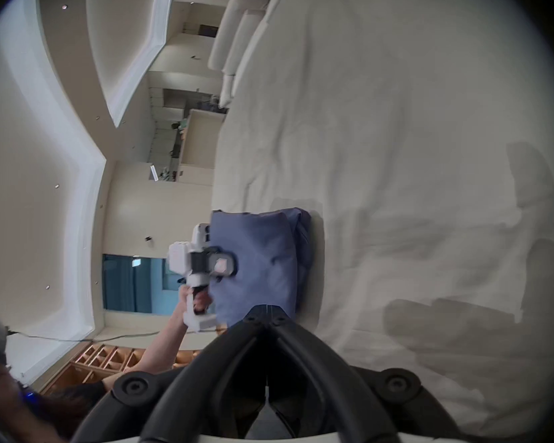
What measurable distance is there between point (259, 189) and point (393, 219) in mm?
436

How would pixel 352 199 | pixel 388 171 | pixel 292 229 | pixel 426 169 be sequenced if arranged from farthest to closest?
pixel 292 229 → pixel 352 199 → pixel 388 171 → pixel 426 169

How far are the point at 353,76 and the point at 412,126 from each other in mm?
142

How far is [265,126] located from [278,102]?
0.339ft

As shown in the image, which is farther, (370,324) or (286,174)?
(286,174)

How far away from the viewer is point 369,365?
0.565 ft

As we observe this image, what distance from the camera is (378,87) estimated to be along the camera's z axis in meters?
0.18

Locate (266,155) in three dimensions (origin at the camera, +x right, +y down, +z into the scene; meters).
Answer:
(-0.027, -0.191, 0.531)

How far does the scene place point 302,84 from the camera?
0.36 meters

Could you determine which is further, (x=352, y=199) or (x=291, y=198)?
(x=291, y=198)

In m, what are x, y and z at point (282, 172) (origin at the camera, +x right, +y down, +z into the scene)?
(0.014, -0.111, 0.425)

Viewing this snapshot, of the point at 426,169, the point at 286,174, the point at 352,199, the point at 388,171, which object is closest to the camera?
the point at 426,169

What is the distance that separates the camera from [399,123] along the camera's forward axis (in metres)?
0.16

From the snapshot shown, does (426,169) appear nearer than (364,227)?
Yes

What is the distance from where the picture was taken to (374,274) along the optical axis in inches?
7.89

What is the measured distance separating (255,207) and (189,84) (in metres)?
5.51

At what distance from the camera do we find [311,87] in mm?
326

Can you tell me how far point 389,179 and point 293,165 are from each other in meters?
0.23

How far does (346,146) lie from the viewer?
0.24 metres

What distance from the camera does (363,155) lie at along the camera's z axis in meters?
0.21

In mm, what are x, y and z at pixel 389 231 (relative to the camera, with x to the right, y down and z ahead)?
(122, 10, 184)

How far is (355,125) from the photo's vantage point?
224mm

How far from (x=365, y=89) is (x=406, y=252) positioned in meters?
0.21
